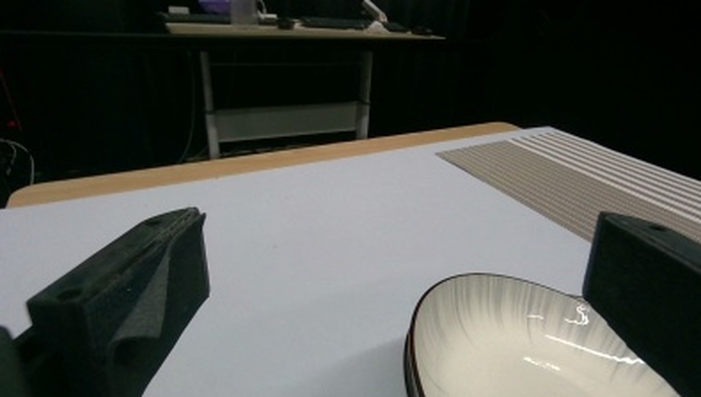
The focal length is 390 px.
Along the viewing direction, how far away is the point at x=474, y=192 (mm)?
The point at x=474, y=192 sits about 453 mm away.

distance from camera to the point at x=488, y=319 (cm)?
Looks like 23.1 cm.

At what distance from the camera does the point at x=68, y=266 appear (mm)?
Looks like 302 mm.

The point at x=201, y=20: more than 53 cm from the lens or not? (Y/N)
Y

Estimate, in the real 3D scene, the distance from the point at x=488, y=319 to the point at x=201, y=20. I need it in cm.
I get 132.9 cm.

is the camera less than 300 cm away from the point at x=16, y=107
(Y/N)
Y

